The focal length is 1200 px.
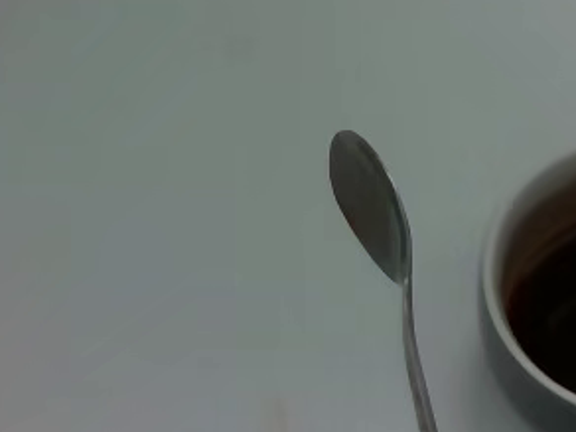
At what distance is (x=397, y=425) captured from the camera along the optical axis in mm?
417

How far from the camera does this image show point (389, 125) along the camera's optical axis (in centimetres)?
45.4

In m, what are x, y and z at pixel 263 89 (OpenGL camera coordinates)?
(-0.010, 0.050, -0.473)

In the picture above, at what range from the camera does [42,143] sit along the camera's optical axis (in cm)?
49.2

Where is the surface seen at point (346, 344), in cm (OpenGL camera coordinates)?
(2.0, -4.5, -43.1)

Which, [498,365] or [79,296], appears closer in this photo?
[498,365]

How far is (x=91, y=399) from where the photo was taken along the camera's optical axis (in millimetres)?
449

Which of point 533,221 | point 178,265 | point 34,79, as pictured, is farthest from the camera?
point 34,79

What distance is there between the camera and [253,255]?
1.481ft

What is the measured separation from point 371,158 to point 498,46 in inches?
2.55

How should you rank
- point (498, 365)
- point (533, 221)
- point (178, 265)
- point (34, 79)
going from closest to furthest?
1. point (533, 221)
2. point (498, 365)
3. point (178, 265)
4. point (34, 79)

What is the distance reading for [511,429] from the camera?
40.8 cm

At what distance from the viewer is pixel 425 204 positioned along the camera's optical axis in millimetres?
440

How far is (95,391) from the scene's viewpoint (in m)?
0.450

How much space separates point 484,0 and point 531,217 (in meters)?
0.125

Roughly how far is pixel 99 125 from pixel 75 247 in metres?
0.053

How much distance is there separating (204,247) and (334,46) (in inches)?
3.71

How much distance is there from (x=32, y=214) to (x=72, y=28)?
0.278 ft

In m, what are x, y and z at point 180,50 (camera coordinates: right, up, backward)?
(-0.044, 0.068, -0.489)

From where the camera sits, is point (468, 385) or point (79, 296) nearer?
point (468, 385)

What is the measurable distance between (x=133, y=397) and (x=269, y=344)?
2.15 inches

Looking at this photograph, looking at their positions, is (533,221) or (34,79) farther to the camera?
(34,79)

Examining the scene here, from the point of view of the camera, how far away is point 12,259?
18.81 inches
